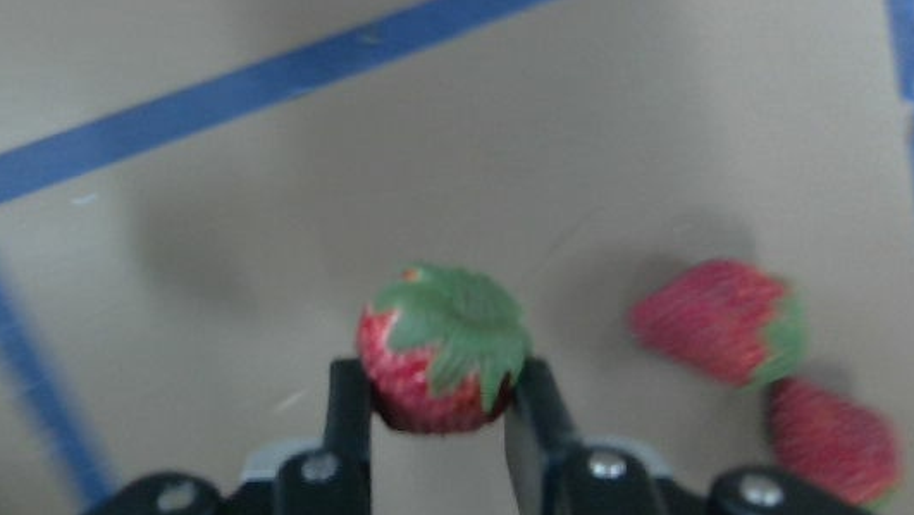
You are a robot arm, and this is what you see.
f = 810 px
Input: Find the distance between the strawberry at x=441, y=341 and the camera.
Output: about 13.9 cm
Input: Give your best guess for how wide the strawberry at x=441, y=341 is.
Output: about 3.1 cm
